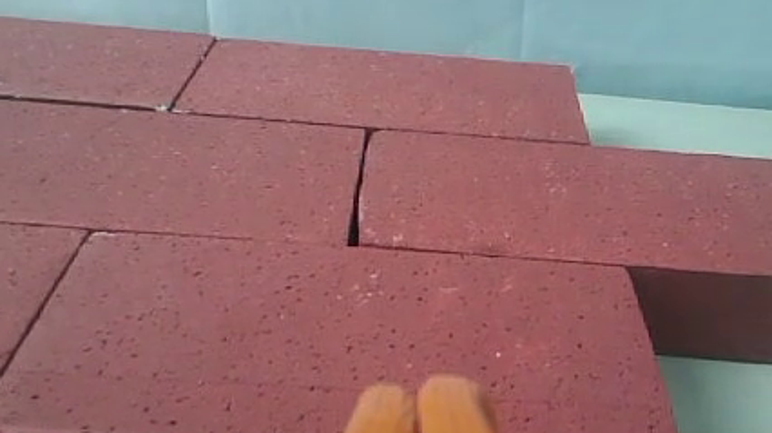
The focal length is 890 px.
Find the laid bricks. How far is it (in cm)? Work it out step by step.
Position in the image: (337, 341)
Opposite edges: (38, 324), (656, 369)
Size in the image = √((656 - 38)² + (369 - 324)²) = 620 px
Physical size ≈ 23.3 cm
Distance = focal length × physical size / size in the image = 890 × 23.3 / 620 = 33.4 cm
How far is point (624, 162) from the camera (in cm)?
48.3
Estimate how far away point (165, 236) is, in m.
0.392
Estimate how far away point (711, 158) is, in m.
0.494
